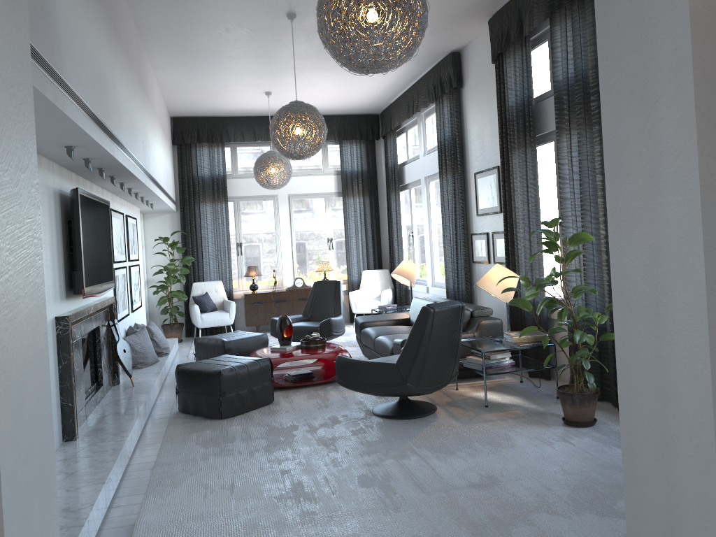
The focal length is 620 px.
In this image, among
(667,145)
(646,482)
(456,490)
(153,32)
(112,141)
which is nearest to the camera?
(667,145)

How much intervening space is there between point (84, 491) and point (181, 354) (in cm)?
491

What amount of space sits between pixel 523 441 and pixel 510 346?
1.05 meters

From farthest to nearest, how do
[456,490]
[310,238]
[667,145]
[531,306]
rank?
[310,238] → [531,306] → [456,490] → [667,145]

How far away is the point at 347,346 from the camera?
7.56 meters

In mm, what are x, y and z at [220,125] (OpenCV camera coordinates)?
(-2072, -1781, 9343)

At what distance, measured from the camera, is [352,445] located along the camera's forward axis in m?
3.84

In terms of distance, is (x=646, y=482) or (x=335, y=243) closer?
(x=646, y=482)

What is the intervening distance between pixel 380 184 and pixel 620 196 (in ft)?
28.3

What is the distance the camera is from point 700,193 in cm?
121

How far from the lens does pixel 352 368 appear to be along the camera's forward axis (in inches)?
171

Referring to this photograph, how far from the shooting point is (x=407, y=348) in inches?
163

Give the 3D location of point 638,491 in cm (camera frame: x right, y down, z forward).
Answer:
(66, 58, 145)

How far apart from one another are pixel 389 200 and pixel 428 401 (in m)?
5.27

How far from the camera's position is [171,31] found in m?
5.72

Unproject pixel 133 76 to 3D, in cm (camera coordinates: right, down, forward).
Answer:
(-186, -139, 515)

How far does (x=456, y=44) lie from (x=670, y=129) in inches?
223

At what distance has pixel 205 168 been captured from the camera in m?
9.30

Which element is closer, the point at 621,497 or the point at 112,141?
the point at 621,497

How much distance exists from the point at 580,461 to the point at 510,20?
374cm

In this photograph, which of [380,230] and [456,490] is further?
[380,230]

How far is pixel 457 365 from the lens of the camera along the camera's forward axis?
4426mm

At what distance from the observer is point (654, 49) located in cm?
131
